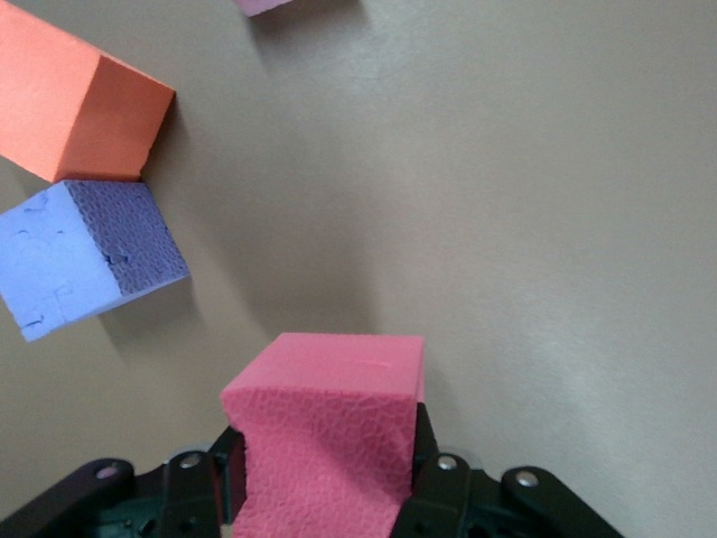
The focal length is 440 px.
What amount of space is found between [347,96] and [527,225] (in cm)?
11.7

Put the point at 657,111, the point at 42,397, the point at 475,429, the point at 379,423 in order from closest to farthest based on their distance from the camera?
1. the point at 379,423
2. the point at 657,111
3. the point at 475,429
4. the point at 42,397

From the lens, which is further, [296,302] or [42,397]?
[42,397]

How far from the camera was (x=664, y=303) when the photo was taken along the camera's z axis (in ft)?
0.748

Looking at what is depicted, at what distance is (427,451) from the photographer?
0.414ft

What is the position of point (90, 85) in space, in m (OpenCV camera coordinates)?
(-0.118, -0.082, 0.187)

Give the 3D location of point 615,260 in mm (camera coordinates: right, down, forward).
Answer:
(134, -7, 227)

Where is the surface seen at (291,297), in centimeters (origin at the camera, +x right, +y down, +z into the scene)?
(-4.1, 1.4, 25.3)

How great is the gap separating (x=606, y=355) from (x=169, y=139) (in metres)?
0.272

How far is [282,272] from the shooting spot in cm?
25.1

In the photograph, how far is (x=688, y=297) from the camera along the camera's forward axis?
0.741 ft

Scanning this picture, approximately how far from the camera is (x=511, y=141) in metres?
0.223

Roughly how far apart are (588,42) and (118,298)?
25.8 centimetres

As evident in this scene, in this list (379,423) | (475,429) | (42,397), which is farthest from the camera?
(42,397)

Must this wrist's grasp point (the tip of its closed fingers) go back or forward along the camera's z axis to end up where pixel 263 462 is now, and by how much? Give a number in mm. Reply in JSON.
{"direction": "back", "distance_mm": 31}

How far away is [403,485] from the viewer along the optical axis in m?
0.126

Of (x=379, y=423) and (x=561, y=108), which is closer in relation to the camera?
(x=379, y=423)

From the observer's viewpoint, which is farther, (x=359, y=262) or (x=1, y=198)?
(x=1, y=198)

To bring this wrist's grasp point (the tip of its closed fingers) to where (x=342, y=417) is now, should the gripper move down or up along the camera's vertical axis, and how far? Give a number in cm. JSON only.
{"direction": "up", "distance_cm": 2.1}

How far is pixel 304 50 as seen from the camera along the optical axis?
228mm

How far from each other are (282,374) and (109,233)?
0.434 feet

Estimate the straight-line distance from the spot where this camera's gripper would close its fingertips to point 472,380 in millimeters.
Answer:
112

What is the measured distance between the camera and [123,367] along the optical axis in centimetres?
27.4

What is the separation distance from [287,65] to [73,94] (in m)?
0.102

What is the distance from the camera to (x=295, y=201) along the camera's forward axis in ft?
0.796

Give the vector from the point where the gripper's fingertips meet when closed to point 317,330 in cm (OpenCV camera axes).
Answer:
(-1.6, -2.9, 9.0)

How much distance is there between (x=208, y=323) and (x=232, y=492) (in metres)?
0.150
